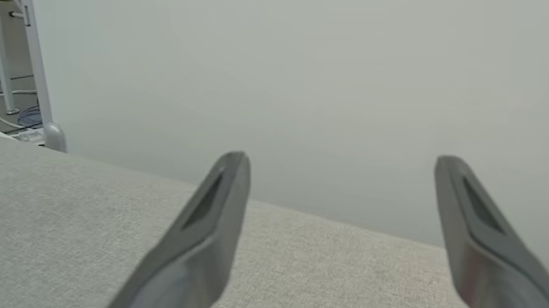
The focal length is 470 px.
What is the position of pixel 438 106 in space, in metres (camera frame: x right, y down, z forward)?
(0.208, -0.060, 0.573)

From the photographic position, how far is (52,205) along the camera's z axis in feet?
1.483

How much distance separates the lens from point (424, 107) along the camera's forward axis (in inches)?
22.89

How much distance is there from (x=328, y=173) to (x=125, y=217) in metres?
0.327

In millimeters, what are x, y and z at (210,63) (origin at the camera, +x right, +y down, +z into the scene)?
(-95, -135, 695)

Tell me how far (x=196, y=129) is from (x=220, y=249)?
684 millimetres

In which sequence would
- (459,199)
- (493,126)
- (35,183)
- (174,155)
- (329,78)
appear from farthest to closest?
(174,155), (329,78), (493,126), (35,183), (459,199)

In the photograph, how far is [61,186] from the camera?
19.25 inches

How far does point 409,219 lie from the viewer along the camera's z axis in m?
0.660

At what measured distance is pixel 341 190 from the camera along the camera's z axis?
69.0cm

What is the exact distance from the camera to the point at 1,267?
0.373m

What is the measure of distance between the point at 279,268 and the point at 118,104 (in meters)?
0.534

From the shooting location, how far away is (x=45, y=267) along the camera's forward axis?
37.3 cm

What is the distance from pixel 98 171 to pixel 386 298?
1.133 ft

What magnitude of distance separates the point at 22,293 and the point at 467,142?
19.34 inches

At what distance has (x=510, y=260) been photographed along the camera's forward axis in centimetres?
7.5

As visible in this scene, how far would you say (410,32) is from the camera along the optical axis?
54.9 cm

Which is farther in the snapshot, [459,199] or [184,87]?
[184,87]

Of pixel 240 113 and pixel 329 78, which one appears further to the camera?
pixel 240 113

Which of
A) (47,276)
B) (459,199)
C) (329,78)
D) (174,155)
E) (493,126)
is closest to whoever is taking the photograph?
(459,199)

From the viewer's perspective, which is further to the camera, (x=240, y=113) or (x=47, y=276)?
(x=240, y=113)

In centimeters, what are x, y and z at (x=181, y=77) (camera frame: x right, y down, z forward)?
(-14.2, -11.9, 73.0)

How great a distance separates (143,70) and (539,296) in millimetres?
746
